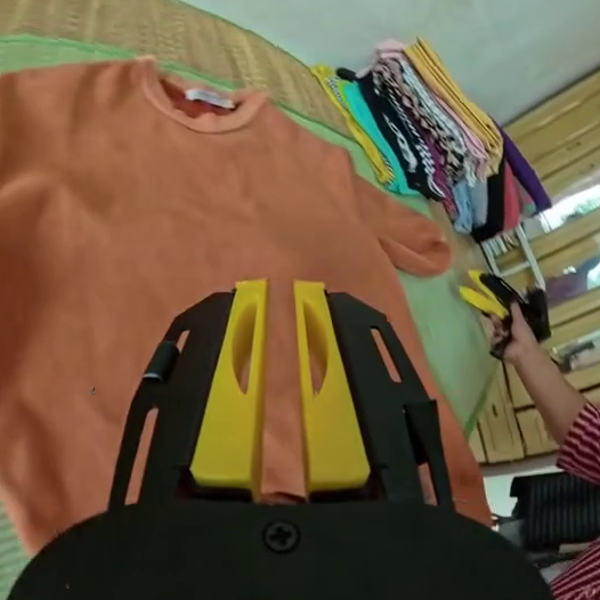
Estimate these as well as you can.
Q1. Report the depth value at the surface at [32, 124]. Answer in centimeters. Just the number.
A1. 22.5

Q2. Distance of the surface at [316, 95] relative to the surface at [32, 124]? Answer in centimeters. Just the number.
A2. 79.4

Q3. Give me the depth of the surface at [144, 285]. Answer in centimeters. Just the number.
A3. 28.1

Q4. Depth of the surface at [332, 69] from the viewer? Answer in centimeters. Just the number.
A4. 93.6

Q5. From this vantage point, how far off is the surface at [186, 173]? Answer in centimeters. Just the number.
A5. 36.0

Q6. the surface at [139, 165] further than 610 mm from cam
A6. No

